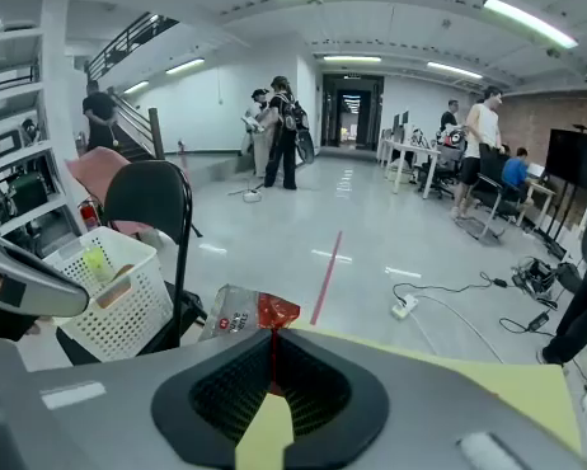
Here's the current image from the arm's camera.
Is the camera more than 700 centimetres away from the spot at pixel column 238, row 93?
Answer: No
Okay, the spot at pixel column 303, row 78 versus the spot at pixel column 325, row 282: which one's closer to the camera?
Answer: The spot at pixel column 325, row 282
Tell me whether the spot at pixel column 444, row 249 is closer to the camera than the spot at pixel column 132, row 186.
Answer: No
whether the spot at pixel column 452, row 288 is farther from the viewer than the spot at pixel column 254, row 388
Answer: Yes
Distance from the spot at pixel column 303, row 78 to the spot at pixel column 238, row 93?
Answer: 143.1 centimetres
